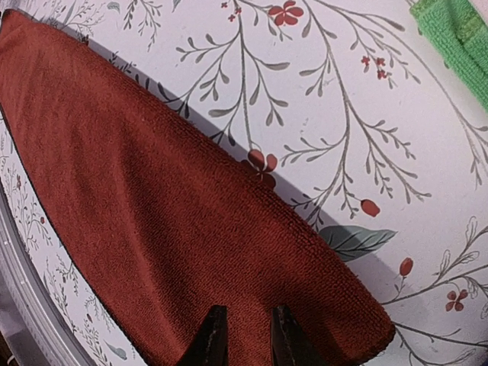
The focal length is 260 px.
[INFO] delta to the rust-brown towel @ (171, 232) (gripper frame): left 1.5 in, up 0.4 in, forward 1.6 in
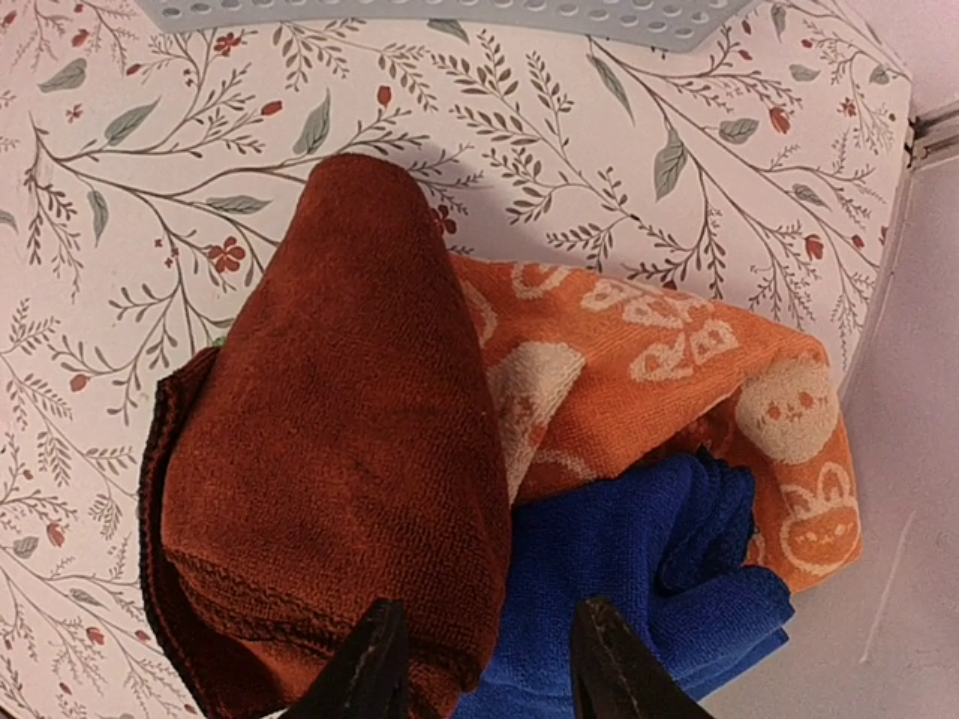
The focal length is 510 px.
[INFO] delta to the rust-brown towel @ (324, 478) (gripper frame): left 1.5 in, up 0.5 in, forward 1.1 in
